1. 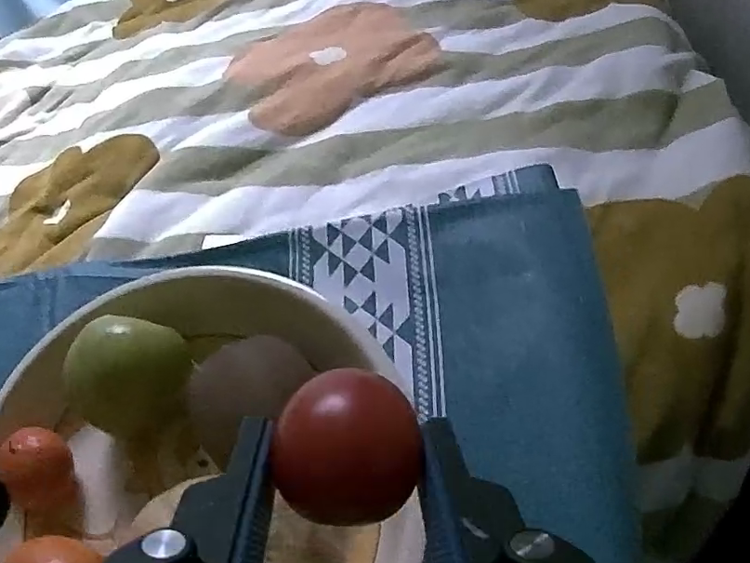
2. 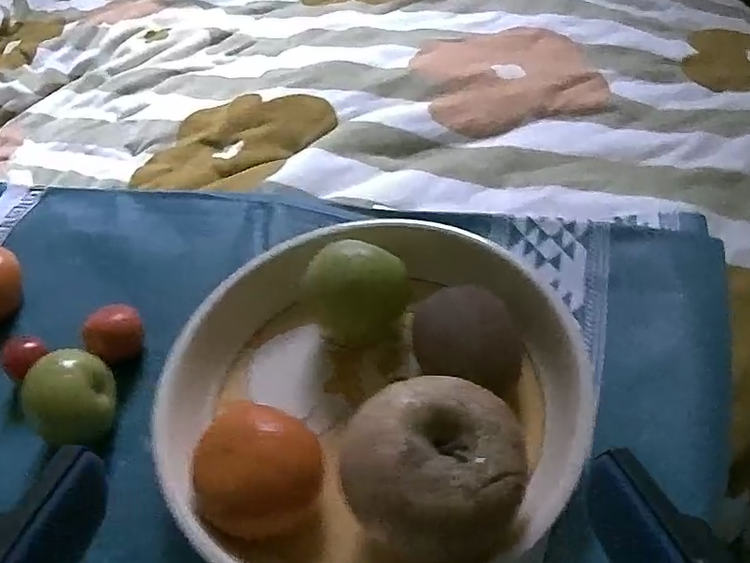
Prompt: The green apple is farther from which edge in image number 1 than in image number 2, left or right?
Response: Right.

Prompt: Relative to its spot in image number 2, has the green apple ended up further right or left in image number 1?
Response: Left.

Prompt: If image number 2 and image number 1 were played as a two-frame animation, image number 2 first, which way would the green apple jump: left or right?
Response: Left.

